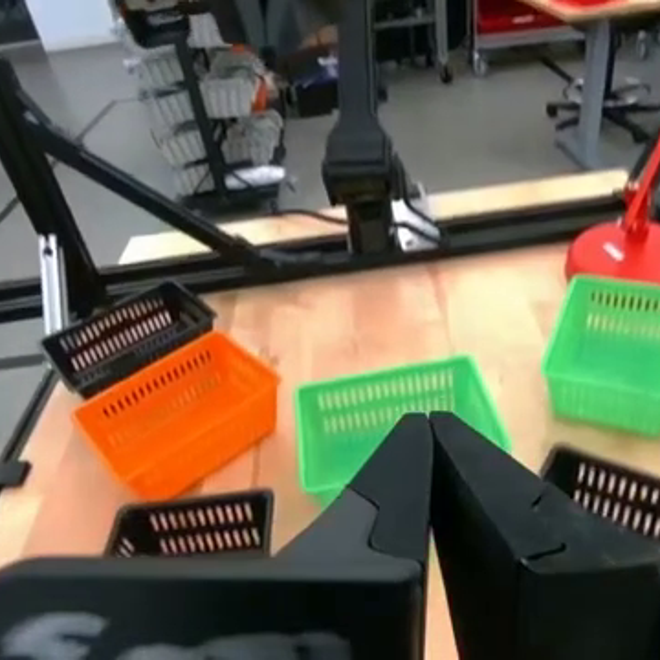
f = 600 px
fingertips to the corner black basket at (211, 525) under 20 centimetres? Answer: No
